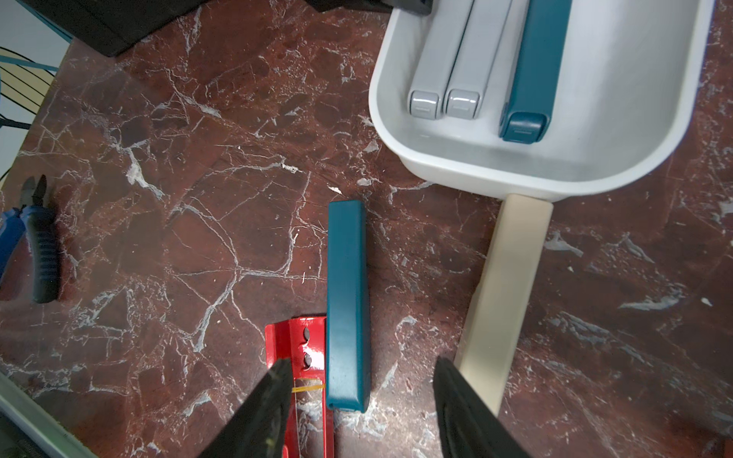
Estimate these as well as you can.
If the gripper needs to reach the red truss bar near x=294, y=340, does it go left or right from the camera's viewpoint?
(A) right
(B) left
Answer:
B
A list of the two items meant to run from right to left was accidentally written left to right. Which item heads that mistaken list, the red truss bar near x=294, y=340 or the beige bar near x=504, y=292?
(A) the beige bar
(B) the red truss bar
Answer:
B
